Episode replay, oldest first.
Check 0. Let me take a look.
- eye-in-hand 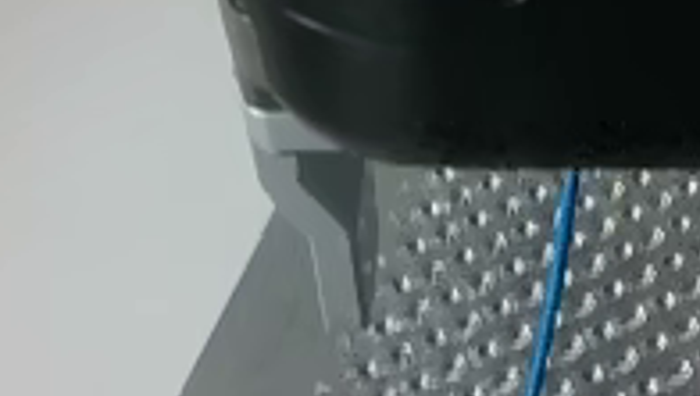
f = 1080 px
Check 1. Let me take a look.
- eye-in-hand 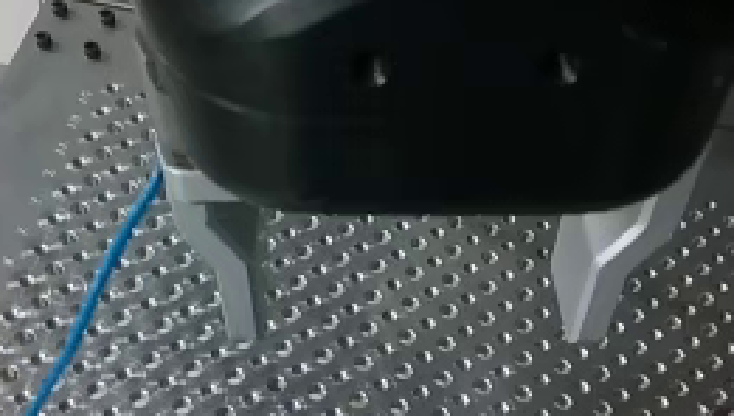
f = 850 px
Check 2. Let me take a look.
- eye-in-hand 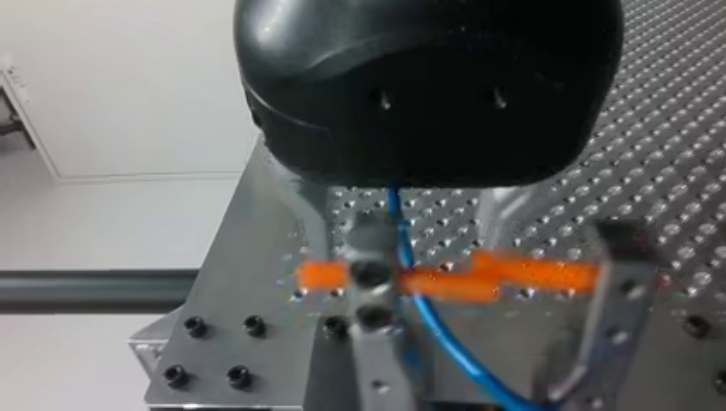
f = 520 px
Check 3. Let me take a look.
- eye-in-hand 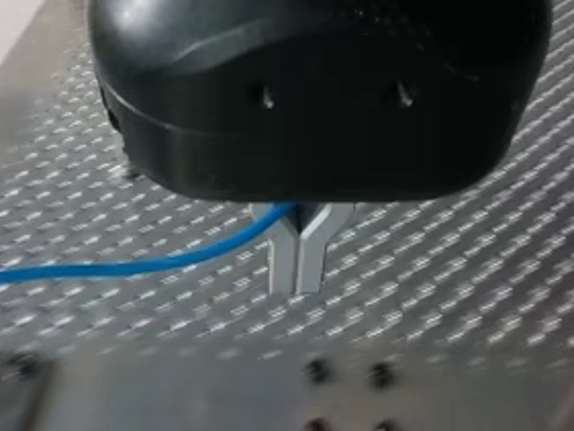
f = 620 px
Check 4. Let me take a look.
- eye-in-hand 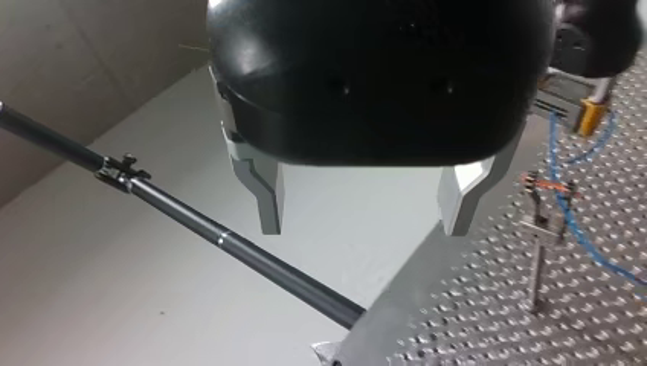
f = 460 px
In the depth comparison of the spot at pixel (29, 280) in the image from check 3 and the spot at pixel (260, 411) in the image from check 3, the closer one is the spot at pixel (260, 411) in the image from check 3.
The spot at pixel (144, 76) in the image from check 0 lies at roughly 54.9 centimetres from the camera.
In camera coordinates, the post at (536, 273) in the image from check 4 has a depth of 40.4 centimetres.
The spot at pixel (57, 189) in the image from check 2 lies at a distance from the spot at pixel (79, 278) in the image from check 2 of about 153.1 centimetres.
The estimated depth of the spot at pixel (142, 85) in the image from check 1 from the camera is 51.0 centimetres.
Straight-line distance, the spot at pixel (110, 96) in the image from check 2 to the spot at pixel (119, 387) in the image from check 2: 80.2 centimetres.
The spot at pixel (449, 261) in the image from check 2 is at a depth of 29.5 centimetres.
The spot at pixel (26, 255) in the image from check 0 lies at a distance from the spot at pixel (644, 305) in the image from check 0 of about 26.0 centimetres.
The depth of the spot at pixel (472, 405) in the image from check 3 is 28.8 centimetres.
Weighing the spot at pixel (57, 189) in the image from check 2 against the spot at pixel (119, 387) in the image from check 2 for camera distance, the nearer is the spot at pixel (119, 387) in the image from check 2.
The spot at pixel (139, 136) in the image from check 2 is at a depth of 154.8 centimetres.
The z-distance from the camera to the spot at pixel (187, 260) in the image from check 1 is 44.1 centimetres.
